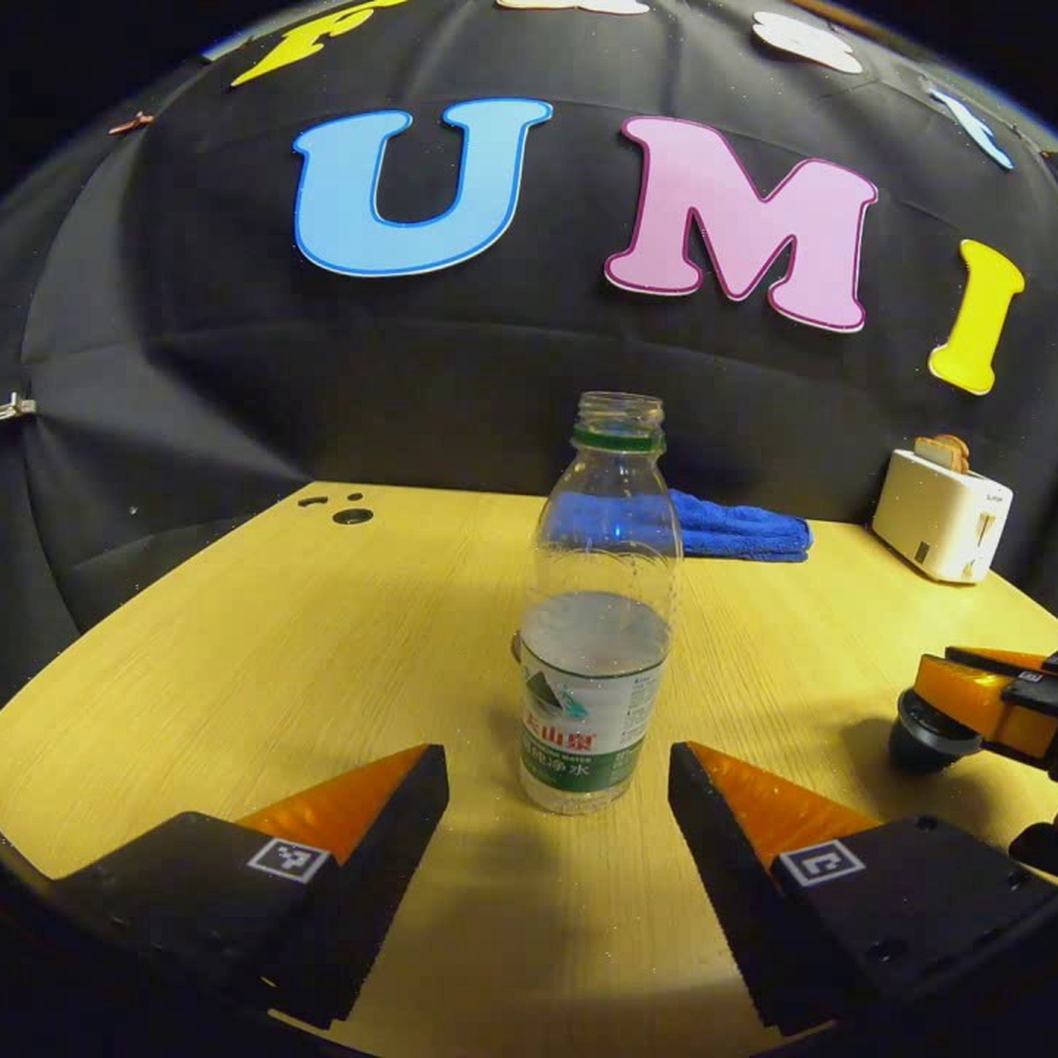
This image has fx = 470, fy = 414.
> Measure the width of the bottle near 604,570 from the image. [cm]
5.5cm
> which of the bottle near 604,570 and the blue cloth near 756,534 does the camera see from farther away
The blue cloth
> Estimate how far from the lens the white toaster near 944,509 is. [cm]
48.2cm
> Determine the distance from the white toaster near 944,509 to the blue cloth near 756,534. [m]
0.299m
